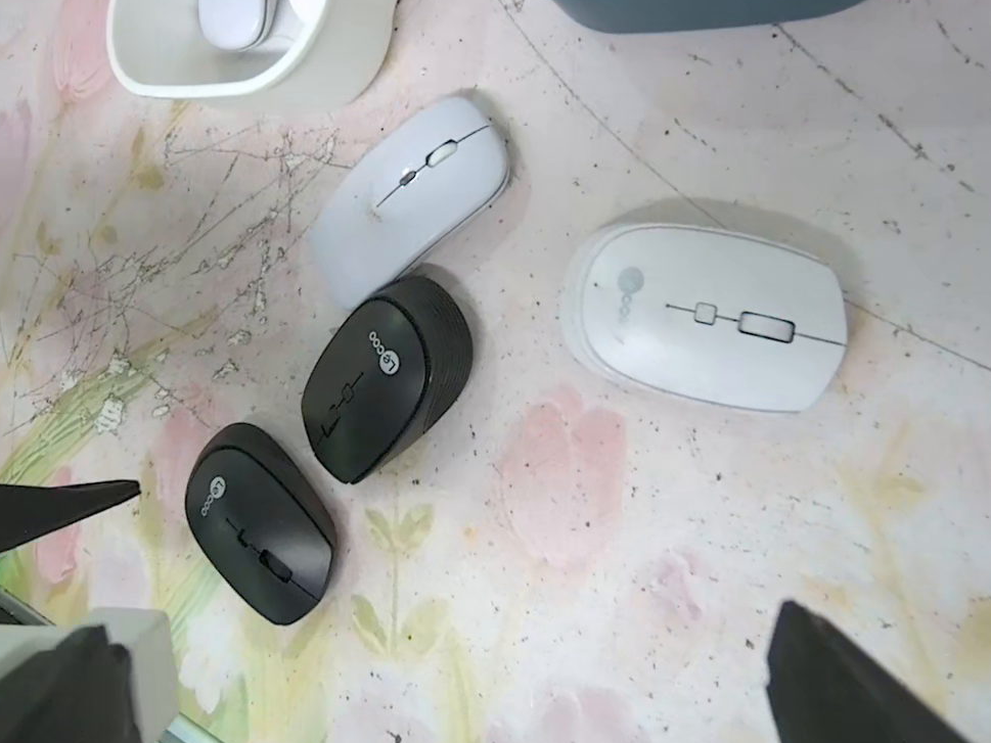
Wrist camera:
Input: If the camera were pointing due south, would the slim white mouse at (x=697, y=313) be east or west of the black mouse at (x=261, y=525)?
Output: West
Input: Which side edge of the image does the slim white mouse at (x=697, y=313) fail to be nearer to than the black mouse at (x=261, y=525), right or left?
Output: Left
